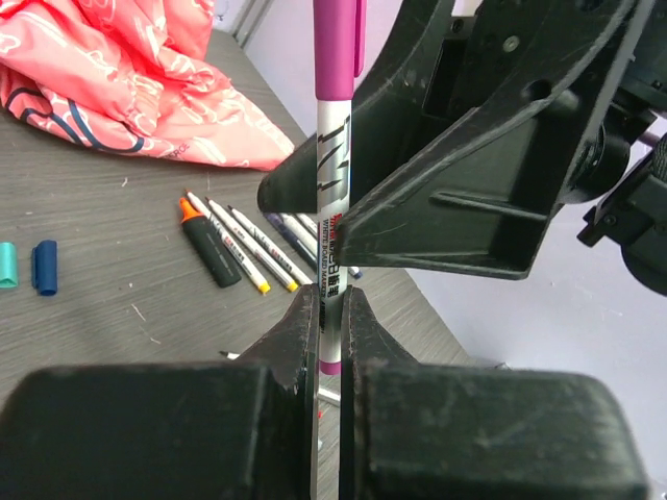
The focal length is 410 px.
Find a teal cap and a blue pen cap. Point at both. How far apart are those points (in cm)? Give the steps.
Teal cap: at (7, 250), depth ≈ 27.4 cm
Blue pen cap: at (45, 254), depth ≈ 28.7 cm
Gap across the image ≈ 1.6 cm
Depth gap = 28.7 - 27.4 = 1.3 cm
Distance = √(gap across the image² + depth gap²) = √(1.6² + 1.3²) = 2.1 cm
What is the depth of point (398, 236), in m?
0.13
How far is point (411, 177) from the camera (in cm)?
12.1
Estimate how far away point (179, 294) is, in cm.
34.7
